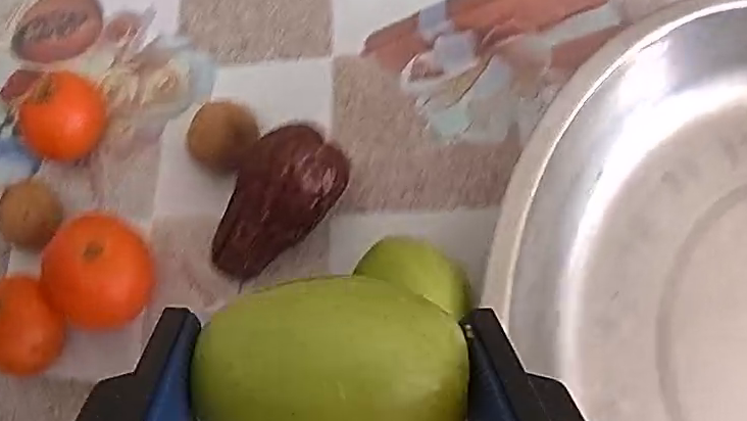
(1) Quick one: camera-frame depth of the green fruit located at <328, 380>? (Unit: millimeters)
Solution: The depth is 97 mm.
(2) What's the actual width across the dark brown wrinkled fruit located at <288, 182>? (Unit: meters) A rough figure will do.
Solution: Around 0.03 m across.
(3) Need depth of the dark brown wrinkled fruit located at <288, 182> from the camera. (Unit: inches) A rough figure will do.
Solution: That's 7 in.
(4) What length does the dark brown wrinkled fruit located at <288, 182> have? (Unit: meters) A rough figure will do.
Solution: My estimate is 0.05 m.
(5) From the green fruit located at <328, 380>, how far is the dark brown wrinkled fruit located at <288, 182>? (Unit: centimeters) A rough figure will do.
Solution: roughly 10 cm
